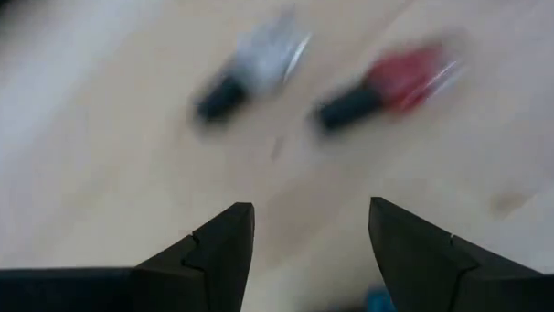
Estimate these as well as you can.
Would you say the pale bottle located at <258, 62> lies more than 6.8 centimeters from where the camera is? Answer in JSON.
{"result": true}
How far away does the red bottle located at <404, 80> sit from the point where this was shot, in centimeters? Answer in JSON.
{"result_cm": 11.9}
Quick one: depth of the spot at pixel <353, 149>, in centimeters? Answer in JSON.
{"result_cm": 13.4}
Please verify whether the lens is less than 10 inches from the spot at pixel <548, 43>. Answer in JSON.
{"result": true}
